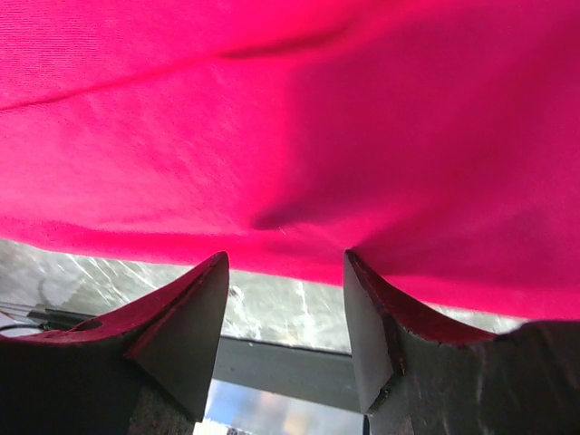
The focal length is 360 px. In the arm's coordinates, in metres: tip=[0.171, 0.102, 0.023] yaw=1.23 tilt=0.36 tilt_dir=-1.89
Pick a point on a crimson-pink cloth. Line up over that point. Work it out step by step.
Crimson-pink cloth: pixel (283, 135)
Going straight down, the gripper lands at: (293, 240)
Error right in the image ≈ -0.004 m
Error up in the image ≈ 0.055 m
Image right, in the arm's axes = (cos(yaw), sin(yaw)) = (cos(1.23), sin(1.23)) = (0.334, 0.942)
Image up, in the arm's axes = (-sin(yaw), cos(yaw)) = (-0.942, 0.334)
Move = error right × image right + error up × image up = -0.004 × (0.334, 0.942) + 0.055 × (-0.942, 0.334) = (-0.053, 0.015) m
New position = tip + move = (0.171, 0.102) + (-0.053, 0.015) = (0.118, 0.117) m
Length of the move = √((-0.053)² + 0.015²) = 0.055 m
Already lined up (within 0.02 m)? 0.055 ≥ 0.02, so no
